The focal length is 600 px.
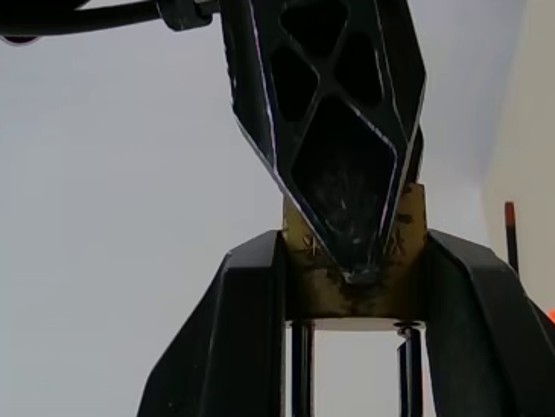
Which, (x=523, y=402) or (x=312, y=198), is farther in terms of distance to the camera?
(x=312, y=198)

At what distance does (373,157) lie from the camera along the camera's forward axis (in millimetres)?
84

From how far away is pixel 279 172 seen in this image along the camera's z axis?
8.4cm

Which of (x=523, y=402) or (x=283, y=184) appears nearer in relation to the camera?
(x=523, y=402)

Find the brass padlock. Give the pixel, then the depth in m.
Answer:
(335, 299), 0.084 m

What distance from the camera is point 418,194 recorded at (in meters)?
0.087

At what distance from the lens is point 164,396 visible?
64mm

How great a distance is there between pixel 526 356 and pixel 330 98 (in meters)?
0.041

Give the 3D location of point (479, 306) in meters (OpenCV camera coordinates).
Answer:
(0.024, 0.012, 0.071)

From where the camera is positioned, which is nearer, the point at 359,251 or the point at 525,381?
the point at 525,381

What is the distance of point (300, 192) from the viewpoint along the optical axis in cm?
8.6

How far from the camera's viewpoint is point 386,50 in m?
0.080

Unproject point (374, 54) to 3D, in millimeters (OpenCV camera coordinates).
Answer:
(13, -21, 81)

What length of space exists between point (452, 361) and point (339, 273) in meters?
0.019

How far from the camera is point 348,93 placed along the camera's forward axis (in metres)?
0.081

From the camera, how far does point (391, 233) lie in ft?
0.279

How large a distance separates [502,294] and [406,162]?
0.89 inches
